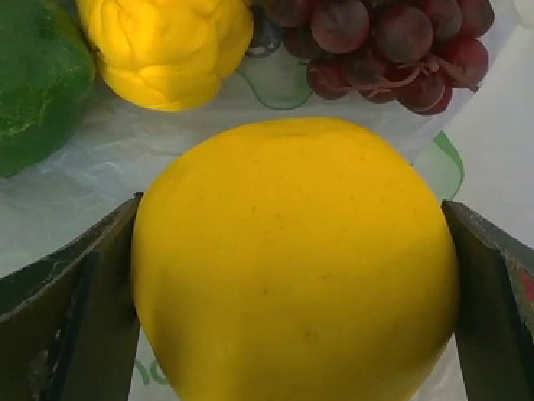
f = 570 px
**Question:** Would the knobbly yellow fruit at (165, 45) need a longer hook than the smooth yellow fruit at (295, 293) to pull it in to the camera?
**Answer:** Yes

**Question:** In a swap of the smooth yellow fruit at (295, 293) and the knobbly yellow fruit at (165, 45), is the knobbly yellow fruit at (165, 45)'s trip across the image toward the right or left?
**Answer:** Right

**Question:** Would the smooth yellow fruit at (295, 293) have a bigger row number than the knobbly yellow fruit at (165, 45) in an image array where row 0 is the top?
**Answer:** Yes

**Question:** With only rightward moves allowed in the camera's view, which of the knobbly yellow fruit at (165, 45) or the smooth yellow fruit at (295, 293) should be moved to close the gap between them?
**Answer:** The knobbly yellow fruit

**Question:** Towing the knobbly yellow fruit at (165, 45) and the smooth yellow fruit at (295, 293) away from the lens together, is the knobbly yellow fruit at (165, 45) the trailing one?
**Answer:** No

